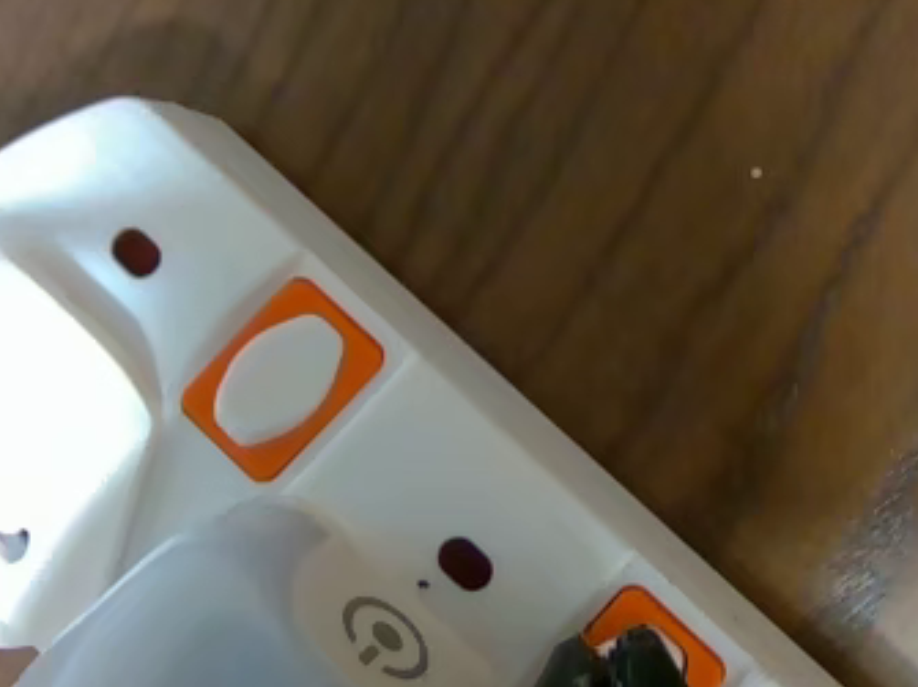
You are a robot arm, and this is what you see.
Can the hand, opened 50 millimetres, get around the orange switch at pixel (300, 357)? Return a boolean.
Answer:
True
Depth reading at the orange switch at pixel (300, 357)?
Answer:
From where the picture was taken, the orange switch at pixel (300, 357) is about 107 millimetres away.
